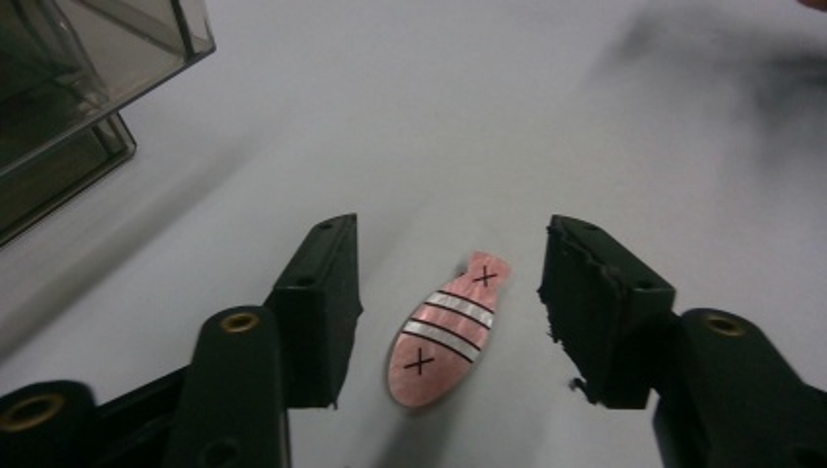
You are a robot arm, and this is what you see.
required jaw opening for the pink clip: 25 mm
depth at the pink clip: 136 mm
